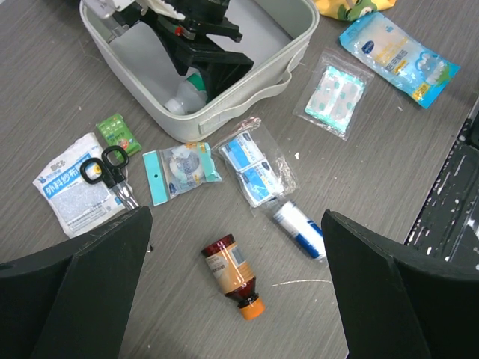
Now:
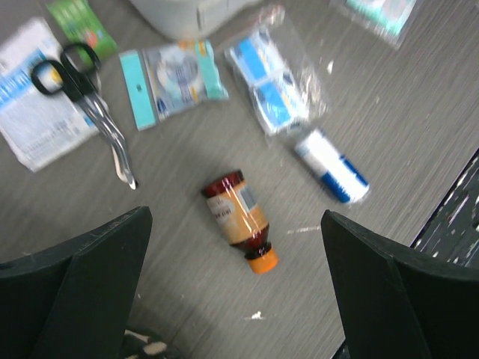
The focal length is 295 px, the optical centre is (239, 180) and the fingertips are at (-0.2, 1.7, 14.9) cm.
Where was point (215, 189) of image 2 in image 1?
[212, 249]
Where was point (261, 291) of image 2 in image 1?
[253, 339]
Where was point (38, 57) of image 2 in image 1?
[86, 157]
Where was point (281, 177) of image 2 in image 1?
[265, 240]
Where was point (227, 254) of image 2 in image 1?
[224, 306]
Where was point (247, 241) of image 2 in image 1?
[238, 290]
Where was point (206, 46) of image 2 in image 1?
[205, 146]
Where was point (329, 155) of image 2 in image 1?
[300, 220]
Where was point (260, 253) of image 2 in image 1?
[249, 301]
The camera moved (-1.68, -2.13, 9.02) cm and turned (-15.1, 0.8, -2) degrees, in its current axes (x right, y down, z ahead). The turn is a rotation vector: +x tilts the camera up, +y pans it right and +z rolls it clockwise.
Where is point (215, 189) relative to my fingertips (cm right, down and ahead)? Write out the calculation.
Match in image 1: (212, 249)
Lens distortion: small
Without the rotation = (212, 249) rotated by (15.1, -0.8, 2) degrees = (208, 169)
Parallax in y = 169 - 189 = -20 px
Pixels from centre = 169 - 180 = -11 px
Depth = (focal length * move down - pixels from centre * move ahead) / parallax = (295 * (-2.13) - (-11) * 9.02) / (-20) = (-628.35 - (-99.22)) / (-20) = -529.13 / (-20) = 26.5 cm
Right of the camera = (x - centre x) * depth / focal length = (215 - 239) * 26.5 / 295 = -2.2 cm
Down from the camera = (y - centre y) * depth / focal length = (189 - 180) * 26.5 / 295 = 0.8 cm
From the fingertips = (right, down, depth) - fingertips = (-2.2, 0.8, 26.5) - (-0.2, 1.7, 14.9) = (-2.0, -0.9, 11.6) cm
If I closed now, would that point be between the fingertips? no
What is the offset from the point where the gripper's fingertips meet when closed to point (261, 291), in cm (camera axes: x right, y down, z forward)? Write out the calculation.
Match in image 1: (253, 339)
Lens distortion: small
Without the rotation = (253, 339) rotated by (15.1, -0.8, 2) degrees = (244, 250)
Parallax in y = 250 - 291 = -41 px
Pixels from centre = 250 - 180 = 70 px
Depth = (focal length * move down - pixels from centre * move ahead) / parallax = (295 * (-2.13) - 70 * 9.02) / (-41) = (-628.35 - 631.4) / (-41) = -1259.75 / (-41) = 30.7 cm
Right of the camera = (x - centre x) * depth / focal length = (261 - 239) * 30.7 / 295 = 2.3 cm
Down from the camera = (y - centre y) * depth / focal length = (291 - 180) * 30.7 / 295 = 11.6 cm
From the fingertips = (right, down, depth) - fingertips = (2.3, 11.6, 30.7) - (-0.2, 1.7, 14.9) = (2.5, 9.9, 15.8) cm
If I closed now, would that point be between the fingertips? no
